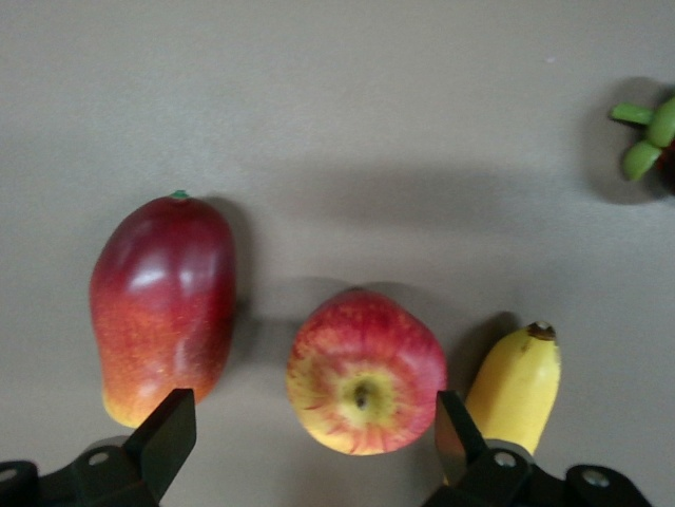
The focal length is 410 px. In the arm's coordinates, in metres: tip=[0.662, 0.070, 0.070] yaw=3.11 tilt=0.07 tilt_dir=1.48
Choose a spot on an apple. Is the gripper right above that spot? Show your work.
Apple: at (366, 372)
Spot straight below the gripper: (316, 400)
Offset right in the picture ≈ 0.022 m
Offset up in the picture ≈ 0.012 m
Picture right, in the arm's axes = (cos(yaw), sin(yaw)) = (cos(3.11), sin(3.11)) = (-1.000, 0.032)
Picture up, in the arm's axes = (-sin(yaw), cos(yaw)) = (-0.032, -1.000)
Move = offset right · picture right + offset up · picture up = 0.022 · (-1.000, 0.032) + 0.012 · (-0.032, -1.000) = (-0.022, -0.011) m
New position = tip + move = (0.662, 0.070) + (-0.022, -0.011) = (0.640, 0.059) m
Length of the move = √((-0.022)² + (-0.011)²) = 0.025 m
Lined up (within 0.02 m)? 0.025 ≥ 0.02, so no
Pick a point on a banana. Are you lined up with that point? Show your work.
Banana: at (509, 400)
Spot straight below the gripper: (316, 400)
Offset right in the picture ≈ 0.096 m
Offset up in the picture ≈ -0.018 m
Picture right, in the arm's axes = (cos(yaw), sin(yaw)) = (cos(3.11), sin(3.11)) = (-1.000, 0.032)
Picture up, in the arm's axes = (-sin(yaw), cos(yaw)) = (-0.032, -1.000)
Move = offset right · picture right + offset up · picture up = 0.096 · (-1.000, 0.032) + (-0.018) · (-0.032, -1.000) = (-0.095, 0.021) m
New position = tip + move = (0.662, 0.070) + (-0.095, 0.021) = (0.567, 0.091) m
Length of the move = √((-0.095)² + 0.021²) = 0.097 m
Lined up (within 0.02 m)? 0.097 ≥ 0.02, so no
